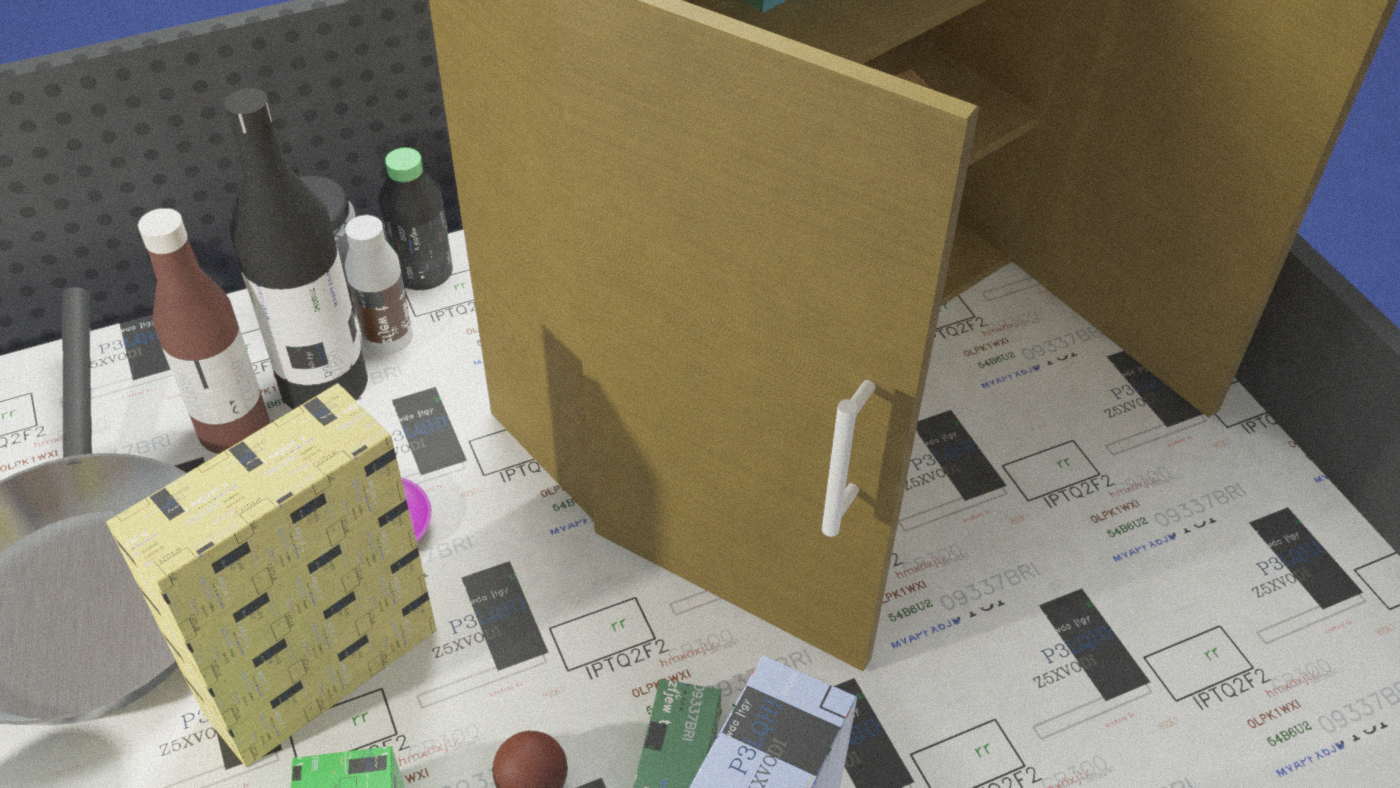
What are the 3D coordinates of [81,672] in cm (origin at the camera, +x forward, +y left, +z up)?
(104.6, 45.4, -20.5)

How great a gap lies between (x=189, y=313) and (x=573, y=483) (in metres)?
0.321

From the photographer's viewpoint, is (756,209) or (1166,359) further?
(1166,359)

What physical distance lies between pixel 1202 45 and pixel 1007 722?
519mm

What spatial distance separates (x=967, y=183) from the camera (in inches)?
52.80

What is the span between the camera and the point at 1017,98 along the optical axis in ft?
4.053

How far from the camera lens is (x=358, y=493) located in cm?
91.5

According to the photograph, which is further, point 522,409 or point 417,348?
point 417,348

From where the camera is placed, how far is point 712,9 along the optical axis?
3.373 feet

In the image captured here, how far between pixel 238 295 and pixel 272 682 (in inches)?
18.56

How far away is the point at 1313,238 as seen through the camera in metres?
2.475

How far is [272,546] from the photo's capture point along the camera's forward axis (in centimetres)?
88.4

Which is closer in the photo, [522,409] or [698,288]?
[698,288]

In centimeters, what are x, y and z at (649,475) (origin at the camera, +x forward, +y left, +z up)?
(103.6, 3.7, -5.9)

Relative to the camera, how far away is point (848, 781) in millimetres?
1001

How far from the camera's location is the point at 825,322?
0.825 m

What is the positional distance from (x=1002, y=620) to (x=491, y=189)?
0.502 metres
